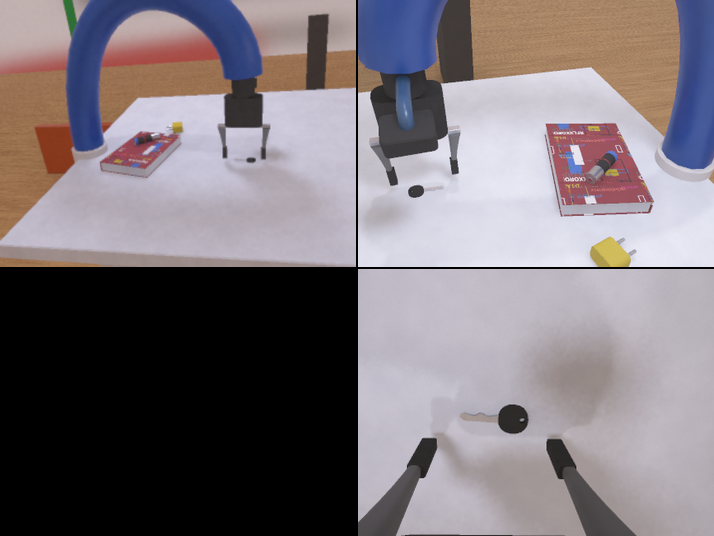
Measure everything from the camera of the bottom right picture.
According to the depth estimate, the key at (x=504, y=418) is 15.5 cm from the camera.
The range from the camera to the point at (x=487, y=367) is 14.1 cm.
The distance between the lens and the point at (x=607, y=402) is 16.5 cm.
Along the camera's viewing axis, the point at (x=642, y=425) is 17.7 cm out.
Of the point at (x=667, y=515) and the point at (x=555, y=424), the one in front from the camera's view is the point at (x=555, y=424).
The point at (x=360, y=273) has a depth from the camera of 10.3 cm.
